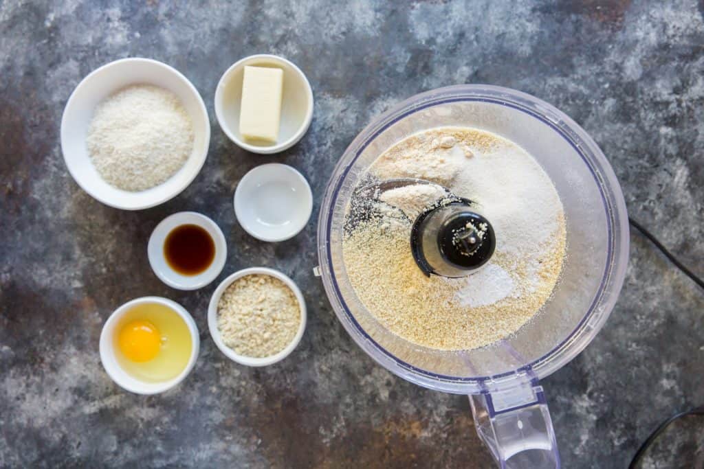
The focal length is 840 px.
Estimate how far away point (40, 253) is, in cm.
66.8
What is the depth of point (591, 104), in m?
0.655
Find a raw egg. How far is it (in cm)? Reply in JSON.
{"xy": [152, 342], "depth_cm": 64.9}
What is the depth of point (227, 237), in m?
0.660
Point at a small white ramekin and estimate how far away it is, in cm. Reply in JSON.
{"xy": [111, 351], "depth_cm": 64.3}
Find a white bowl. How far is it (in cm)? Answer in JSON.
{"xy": [104, 90], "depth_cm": 64.2}
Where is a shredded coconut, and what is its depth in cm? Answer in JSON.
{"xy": [140, 138], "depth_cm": 63.3}
